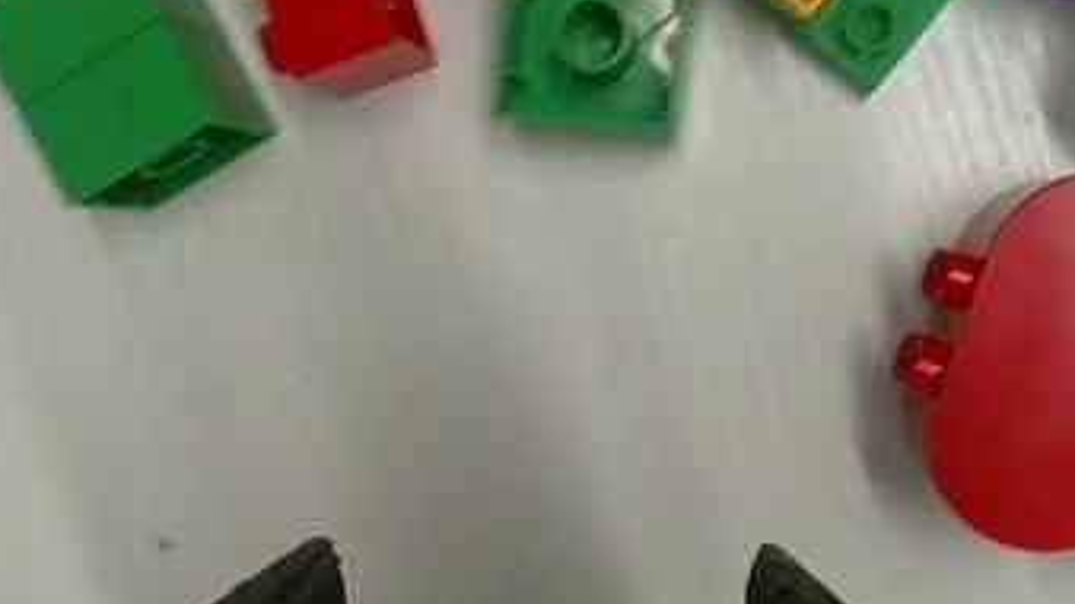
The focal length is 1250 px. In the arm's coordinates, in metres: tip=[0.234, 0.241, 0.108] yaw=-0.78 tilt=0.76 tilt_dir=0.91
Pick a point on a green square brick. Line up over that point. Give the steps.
Green square brick: pixel (596, 20)
Going straight down, the gripper lands at: (616, 456)
Offset right in the picture: about -0.002 m
Offset up in the picture: about 0.079 m
Picture right, in the arm's axes = (cos(yaw), sin(yaw)) = (cos(-0.78), sin(-0.78)) = (0.711, -0.703)
Picture up, in the arm's axes = (-sin(yaw), cos(yaw)) = (0.703, 0.711)
Move = offset right * picture right + offset up * picture up = -0.002 * (0.711, -0.703) + 0.079 * (0.703, 0.711) = (0.054, 0.058) m
Goal = tip + move = (0.234, 0.241) + (0.054, 0.058) = (0.288, 0.299) m
Distance to move = sqrt(0.054^2 + 0.058^2) = 0.079 m
Lined up before moving (within 0.02 m)? 0.079 >= 0.02, so no
